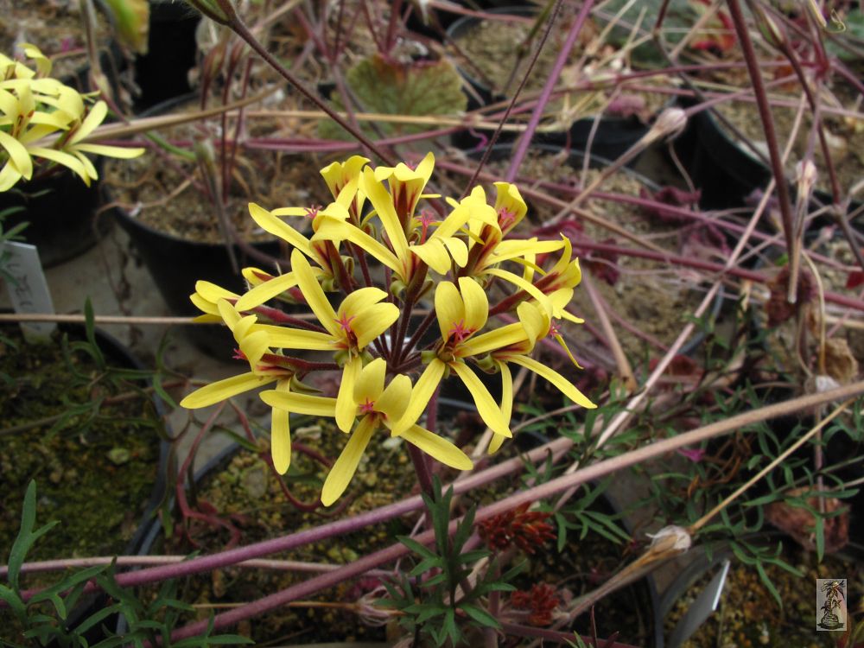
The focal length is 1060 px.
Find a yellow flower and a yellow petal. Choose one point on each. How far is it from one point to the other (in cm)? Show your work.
Yellow flower: at (373, 420), depth ≈ 17.1 cm
Yellow petal: at (385, 212), depth ≈ 17.7 cm
Gap in the image plane ≈ 3.4 cm
Depth gap = 17.7 − 17.1 = 0.6 cm
Total distance = √(gap in the image plane² + depth gap²) = √(3.4² + 0.6²) = 3.5 cm
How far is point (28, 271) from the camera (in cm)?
26.1
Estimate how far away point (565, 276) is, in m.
0.184
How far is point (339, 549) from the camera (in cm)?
26.3
